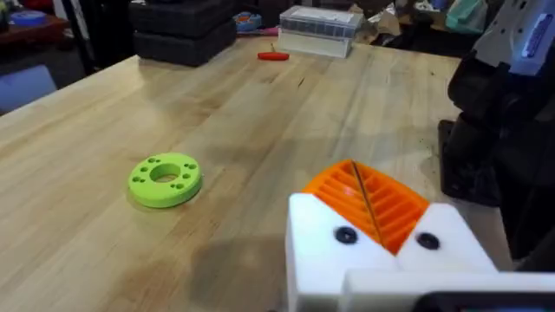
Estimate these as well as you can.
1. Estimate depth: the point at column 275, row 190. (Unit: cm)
About 41.3 cm.
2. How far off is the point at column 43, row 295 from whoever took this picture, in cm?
About 29.0 cm.
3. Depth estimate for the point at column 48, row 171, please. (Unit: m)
About 0.426 m.
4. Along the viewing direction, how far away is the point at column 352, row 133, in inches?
About 21.0 in.
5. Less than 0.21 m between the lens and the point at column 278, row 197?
No.
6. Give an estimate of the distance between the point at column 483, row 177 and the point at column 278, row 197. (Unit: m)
About 0.280 m.
